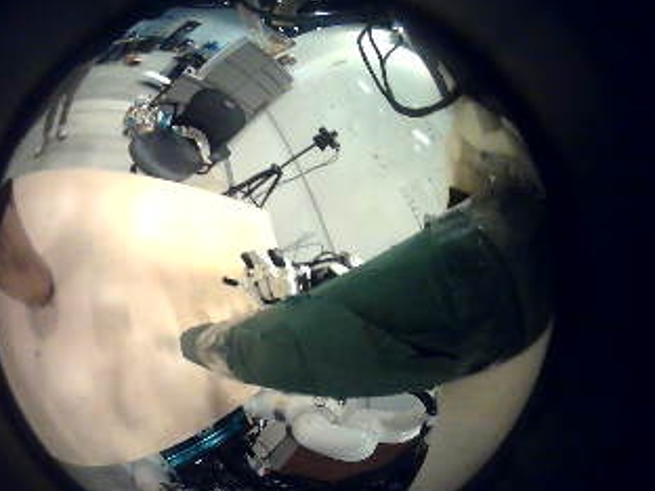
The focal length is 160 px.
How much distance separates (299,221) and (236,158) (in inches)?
51.05

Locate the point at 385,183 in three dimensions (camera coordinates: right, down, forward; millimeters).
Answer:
(437, -448, 1159)

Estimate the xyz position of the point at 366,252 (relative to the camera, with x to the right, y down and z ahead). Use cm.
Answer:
(28.1, 4.8, 117.9)

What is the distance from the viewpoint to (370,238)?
1179 millimetres

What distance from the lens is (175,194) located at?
341mm

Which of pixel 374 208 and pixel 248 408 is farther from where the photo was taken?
pixel 374 208

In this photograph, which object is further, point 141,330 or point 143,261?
point 143,261

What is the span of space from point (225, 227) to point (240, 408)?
26.16 inches

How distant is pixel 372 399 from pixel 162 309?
4.447ft

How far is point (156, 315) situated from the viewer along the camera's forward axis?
0.180m

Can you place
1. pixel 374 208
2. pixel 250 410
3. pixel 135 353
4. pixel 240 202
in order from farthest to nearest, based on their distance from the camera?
pixel 374 208 > pixel 240 202 > pixel 250 410 > pixel 135 353

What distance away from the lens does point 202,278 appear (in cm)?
34.1

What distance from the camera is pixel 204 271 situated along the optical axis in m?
0.356

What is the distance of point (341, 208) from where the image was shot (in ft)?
4.108

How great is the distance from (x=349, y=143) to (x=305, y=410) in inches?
63.70

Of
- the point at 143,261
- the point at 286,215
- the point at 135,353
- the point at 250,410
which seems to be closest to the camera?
the point at 135,353

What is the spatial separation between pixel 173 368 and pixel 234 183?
1.980m

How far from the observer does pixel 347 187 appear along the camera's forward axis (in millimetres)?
1242

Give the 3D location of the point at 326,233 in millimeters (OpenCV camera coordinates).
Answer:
(-6, -91, 1269)

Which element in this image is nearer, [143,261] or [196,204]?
[143,261]

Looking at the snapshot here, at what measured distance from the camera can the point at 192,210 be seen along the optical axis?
1.268ft

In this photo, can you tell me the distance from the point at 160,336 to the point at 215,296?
19.6 centimetres

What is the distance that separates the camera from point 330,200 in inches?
50.26
